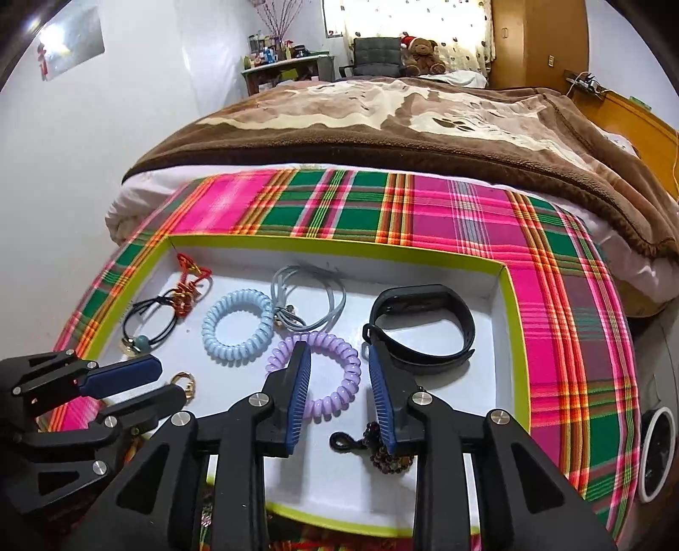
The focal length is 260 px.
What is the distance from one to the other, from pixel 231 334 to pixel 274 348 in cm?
3.7

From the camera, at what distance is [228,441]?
5.9 cm

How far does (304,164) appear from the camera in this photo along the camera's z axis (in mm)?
422

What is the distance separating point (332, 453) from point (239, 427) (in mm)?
72

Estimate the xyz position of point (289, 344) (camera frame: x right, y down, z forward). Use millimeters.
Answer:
(-28, 35, 149)

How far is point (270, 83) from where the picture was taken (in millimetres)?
1819

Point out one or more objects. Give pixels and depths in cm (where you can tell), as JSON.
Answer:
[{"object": "lilac spiral hair tie", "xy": [314, 373]}, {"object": "black wristband", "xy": [420, 326], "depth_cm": 15.6}]

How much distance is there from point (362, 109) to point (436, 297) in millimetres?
801

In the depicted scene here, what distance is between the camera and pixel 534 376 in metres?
0.122

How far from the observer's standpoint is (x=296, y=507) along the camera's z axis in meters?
0.095

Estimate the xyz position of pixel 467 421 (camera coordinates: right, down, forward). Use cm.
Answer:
(4.3, 4.5, 6.9)

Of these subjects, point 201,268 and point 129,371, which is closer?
point 129,371

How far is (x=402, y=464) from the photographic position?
99mm

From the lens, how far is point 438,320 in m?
0.157

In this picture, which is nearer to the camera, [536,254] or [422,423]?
[422,423]

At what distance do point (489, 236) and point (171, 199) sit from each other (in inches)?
16.28

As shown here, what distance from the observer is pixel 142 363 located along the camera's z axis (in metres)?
0.123

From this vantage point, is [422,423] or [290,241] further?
[290,241]
